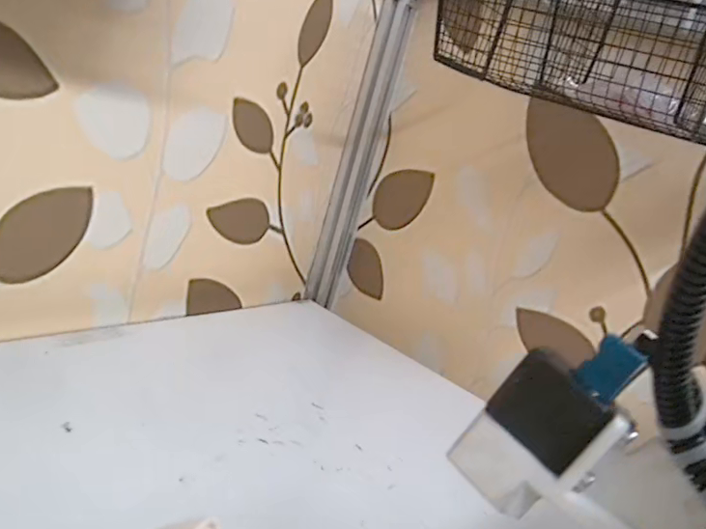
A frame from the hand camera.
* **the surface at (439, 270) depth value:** 85 centimeters.
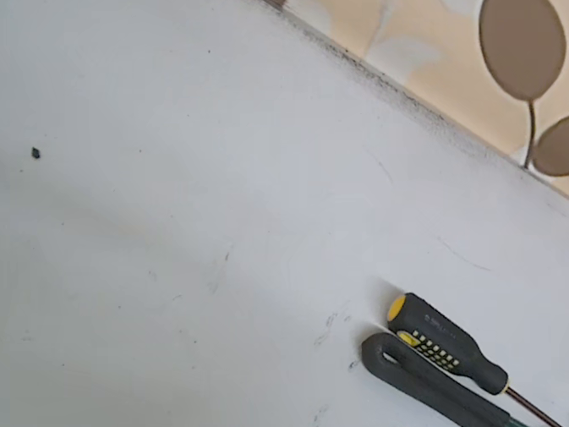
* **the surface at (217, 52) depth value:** 45 centimeters.
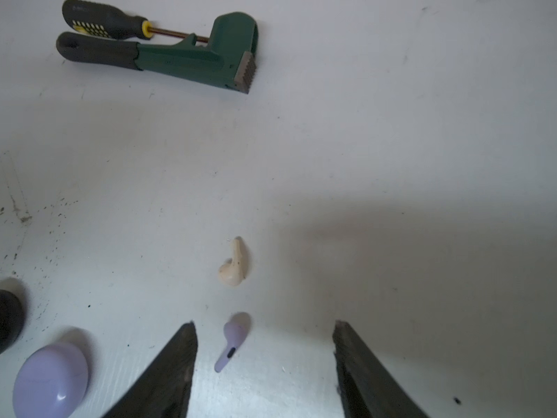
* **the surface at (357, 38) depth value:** 22 centimeters.
